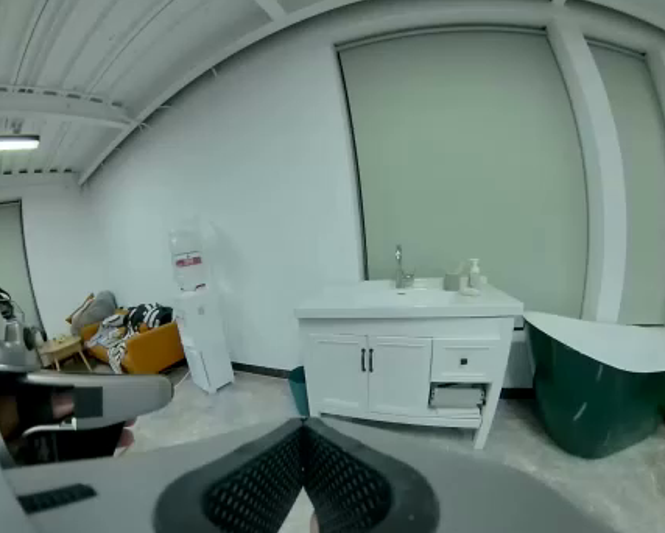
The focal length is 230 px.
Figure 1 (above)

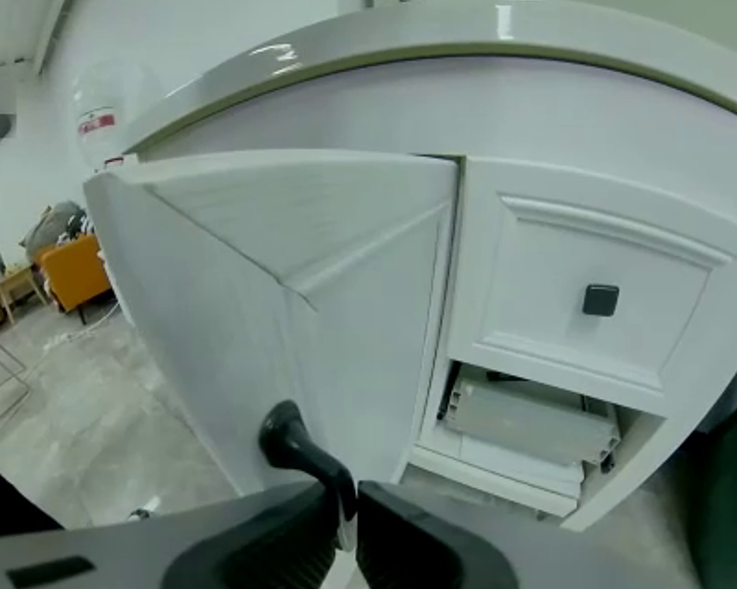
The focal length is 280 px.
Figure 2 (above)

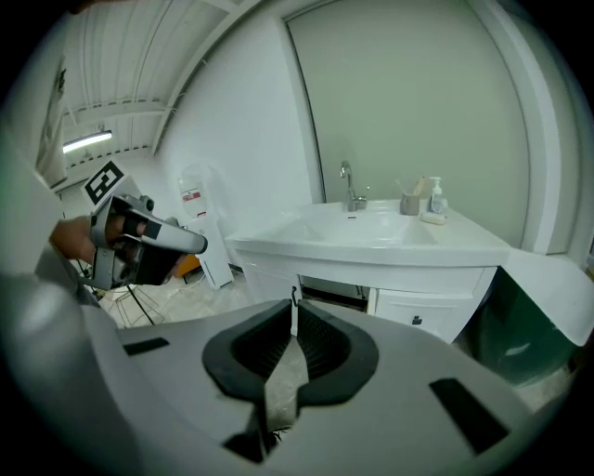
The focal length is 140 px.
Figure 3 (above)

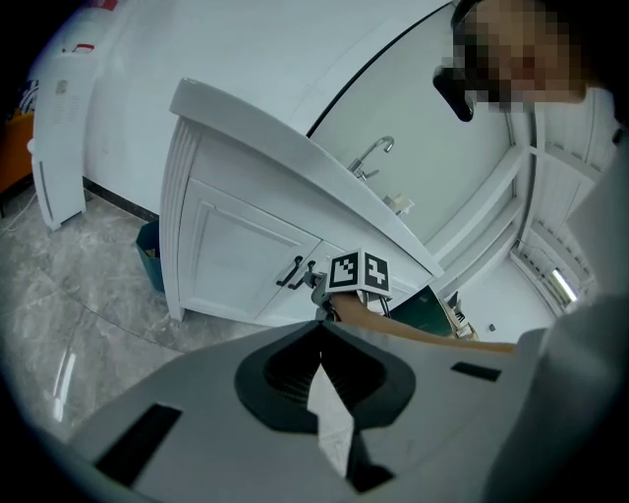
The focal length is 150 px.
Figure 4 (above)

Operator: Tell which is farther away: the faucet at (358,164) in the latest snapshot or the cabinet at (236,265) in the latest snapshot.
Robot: the faucet
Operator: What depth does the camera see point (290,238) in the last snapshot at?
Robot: approx. 1.0 feet
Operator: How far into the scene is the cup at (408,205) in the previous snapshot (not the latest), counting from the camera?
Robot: approx. 1.8 feet
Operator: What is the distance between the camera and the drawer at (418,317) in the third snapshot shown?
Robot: approx. 1.0 feet
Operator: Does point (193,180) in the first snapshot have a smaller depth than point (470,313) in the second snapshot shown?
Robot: no
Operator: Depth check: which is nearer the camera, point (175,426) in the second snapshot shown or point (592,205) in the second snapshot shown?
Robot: point (592,205) in the second snapshot shown
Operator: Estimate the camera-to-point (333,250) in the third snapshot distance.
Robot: approx. 1.2 feet
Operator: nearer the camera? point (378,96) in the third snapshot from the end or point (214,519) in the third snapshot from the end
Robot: point (214,519) in the third snapshot from the end
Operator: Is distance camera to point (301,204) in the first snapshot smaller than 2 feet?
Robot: no
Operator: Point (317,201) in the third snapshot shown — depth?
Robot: approx. 3.1 feet
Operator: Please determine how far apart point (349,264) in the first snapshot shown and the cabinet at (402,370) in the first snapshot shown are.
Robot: approx. 2.4 feet
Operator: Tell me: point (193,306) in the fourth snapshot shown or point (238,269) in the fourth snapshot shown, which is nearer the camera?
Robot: point (238,269) in the fourth snapshot shown
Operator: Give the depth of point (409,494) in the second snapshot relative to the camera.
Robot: approx. 0.3 feet
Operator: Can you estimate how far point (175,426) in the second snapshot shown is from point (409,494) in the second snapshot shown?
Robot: approx. 3.1 feet
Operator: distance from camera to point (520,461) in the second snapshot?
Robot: approx. 1.3 feet
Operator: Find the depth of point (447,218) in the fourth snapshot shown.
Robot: approx. 4.0 feet
